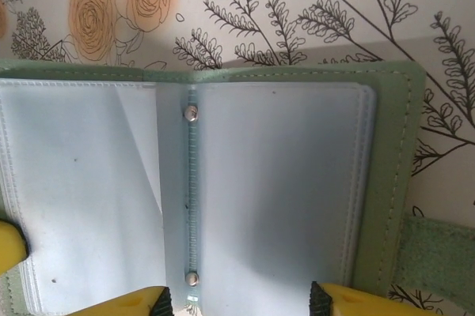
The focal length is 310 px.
Operator: Suppose a fan blew on the green cover @ x=397, y=82 from the side that faces the centre of the picture. Which way would it get pushed, right or left?
1) left
2) right
Robot: 2)
Operator: Which side of the image has the green cover @ x=397, y=82 in it, left or right?
1) right
2) left
Robot: 1)
